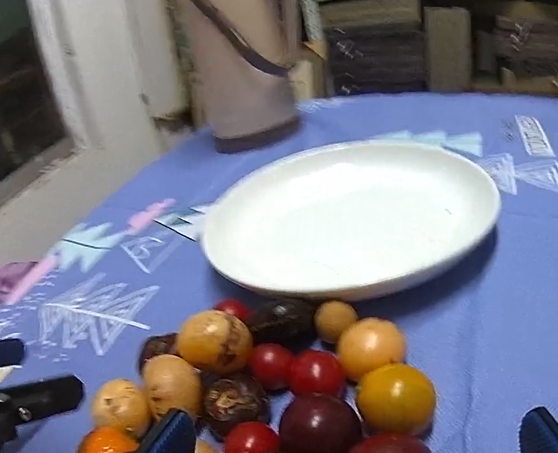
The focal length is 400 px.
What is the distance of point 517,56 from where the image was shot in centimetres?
114.6

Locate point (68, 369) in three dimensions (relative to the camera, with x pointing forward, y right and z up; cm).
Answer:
(29.1, -18.7, -11.0)

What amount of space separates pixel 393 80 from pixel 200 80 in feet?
3.41

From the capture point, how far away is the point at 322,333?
0.23 meters

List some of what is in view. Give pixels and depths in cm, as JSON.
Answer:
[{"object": "tall beige thermos", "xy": [240, 66], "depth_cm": 58.9}, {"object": "empty white plate", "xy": [356, 220], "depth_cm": 35.2}]

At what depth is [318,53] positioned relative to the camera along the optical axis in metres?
1.47

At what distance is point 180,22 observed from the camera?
1.67 metres

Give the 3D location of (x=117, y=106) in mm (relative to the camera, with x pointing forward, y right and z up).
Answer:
(1519, -686, 519)

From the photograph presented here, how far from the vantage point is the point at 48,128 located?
1377 mm

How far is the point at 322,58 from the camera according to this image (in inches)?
58.04

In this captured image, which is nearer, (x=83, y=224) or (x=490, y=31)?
(x=83, y=224)

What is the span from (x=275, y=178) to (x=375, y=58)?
4.039 ft

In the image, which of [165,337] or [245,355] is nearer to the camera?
[245,355]

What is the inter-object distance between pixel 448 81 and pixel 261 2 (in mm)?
1059

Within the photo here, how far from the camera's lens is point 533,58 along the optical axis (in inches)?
43.91

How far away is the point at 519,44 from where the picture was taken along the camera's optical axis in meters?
1.12

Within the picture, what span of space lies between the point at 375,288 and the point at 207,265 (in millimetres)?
186
